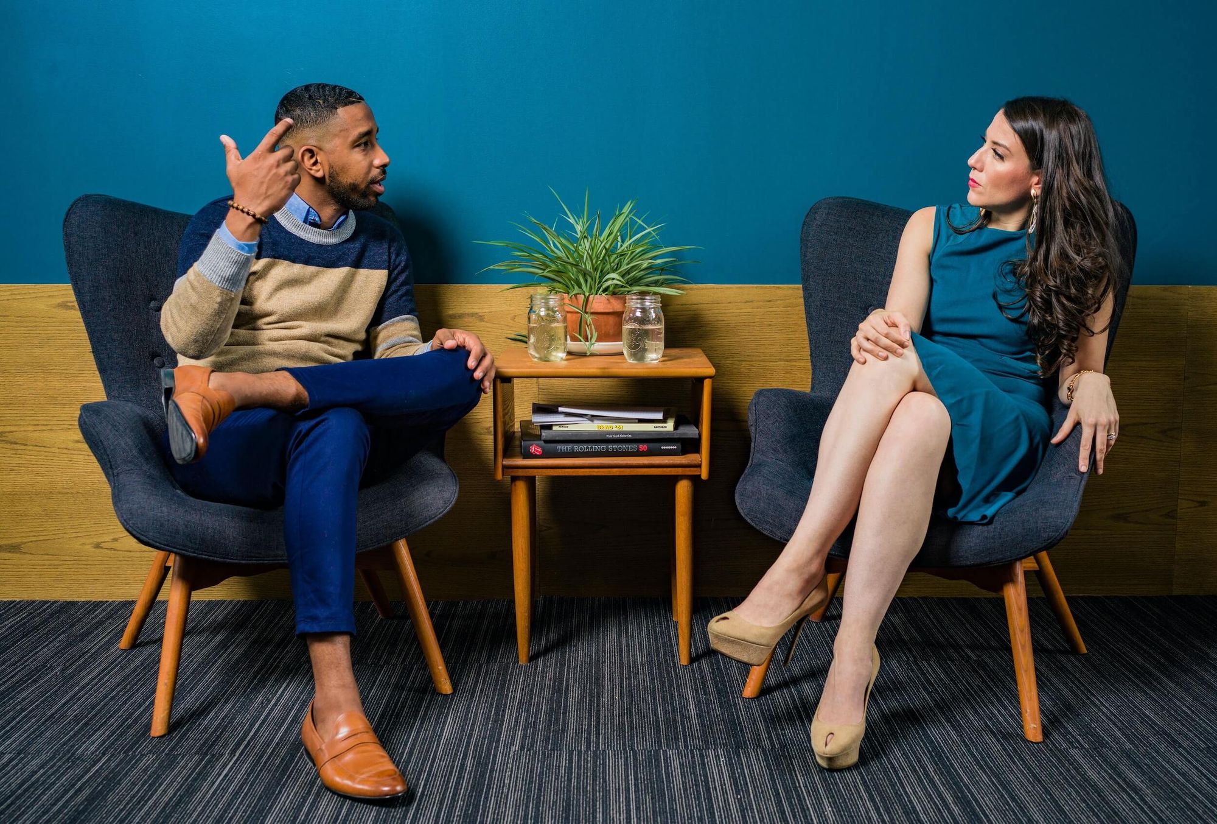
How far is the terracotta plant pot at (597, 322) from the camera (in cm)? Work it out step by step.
Endpoints: (565, 307), (625, 307)
True size ≈ 13.0 cm
Apparent size = 625 − 565 = 60 px
Focal length ≈ 920 px
Depth = focal length × true size / apparent size = 920 × 13.0 / 60 = 199.3 cm
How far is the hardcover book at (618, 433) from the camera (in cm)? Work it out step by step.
Endpoints: (540, 429), (696, 427)
True size ≈ 32.4 cm
Apparent size = √((696 − 540)² + (429 − 427)²) = 156 px
Depth = focal length × true size / apparent size = 920 × 32.4 / 156 = 191.1 cm
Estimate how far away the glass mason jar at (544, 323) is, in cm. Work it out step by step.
Endpoints: (548, 294), (547, 361)
True size ≈ 14.2 cm
Apparent size = √((548 − 547)² + (361 − 294)²) = 67 px
Depth = focal length × true size / apparent size = 920 × 14.2 / 67 = 195.0 cm
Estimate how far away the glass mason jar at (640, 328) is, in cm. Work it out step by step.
Endpoints: (643, 294), (643, 362)
True size ≈ 14.1 cm
Apparent size = 362 − 294 = 68 px
Depth = focal length × true size / apparent size = 920 × 14.1 / 68 = 190.8 cm
